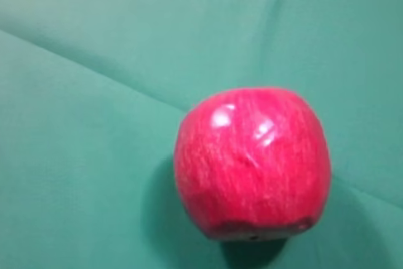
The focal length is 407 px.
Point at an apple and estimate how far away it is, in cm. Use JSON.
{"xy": [253, 163], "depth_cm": 16.8}
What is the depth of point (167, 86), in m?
0.257
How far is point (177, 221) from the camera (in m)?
0.242
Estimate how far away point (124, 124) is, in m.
0.255
